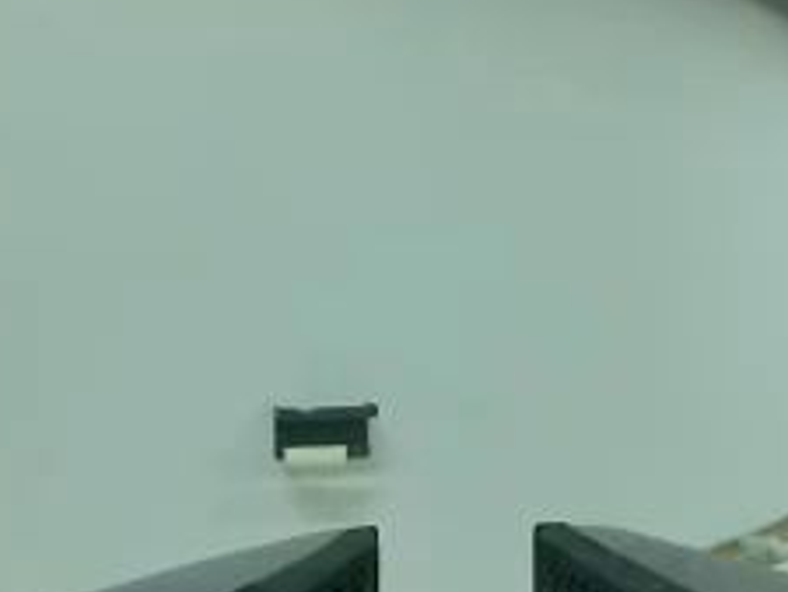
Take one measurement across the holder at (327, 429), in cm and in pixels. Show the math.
Physical size ≈ 17.8 cm
Edges: (274, 438), (368, 434)
Size in the image = √((368 − 274)² + (438 − 434)²) = 94 px
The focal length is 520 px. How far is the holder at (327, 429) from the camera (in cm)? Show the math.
Depth = focal length × physical size ÷ size in the image = 520 × 17.8 ÷ 94 = 98.5 cm
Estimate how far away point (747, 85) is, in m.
1.678
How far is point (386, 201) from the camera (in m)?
1.102
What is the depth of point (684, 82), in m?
1.542
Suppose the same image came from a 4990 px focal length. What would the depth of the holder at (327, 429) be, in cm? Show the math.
Depth = focal length × physical size ÷ size in the image = 4990 × 17.8 ÷ 94 = 944.9 cm
